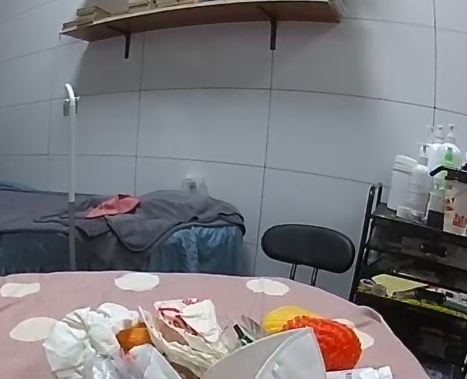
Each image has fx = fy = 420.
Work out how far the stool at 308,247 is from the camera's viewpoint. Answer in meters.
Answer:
The camera is 1.33 m from the stool at 308,247.
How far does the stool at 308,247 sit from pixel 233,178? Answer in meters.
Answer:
It's about 0.47 m.
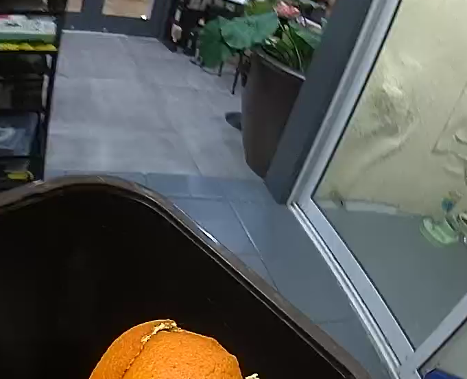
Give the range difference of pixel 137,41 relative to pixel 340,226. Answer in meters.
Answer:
Roughly 2.38 m farther from the camera.
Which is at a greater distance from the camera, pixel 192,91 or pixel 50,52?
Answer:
Pixel 192,91 is farther.
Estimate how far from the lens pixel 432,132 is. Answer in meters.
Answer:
1.74 m from the camera.
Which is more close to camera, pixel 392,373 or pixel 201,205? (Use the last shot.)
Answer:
I'd say pixel 392,373.
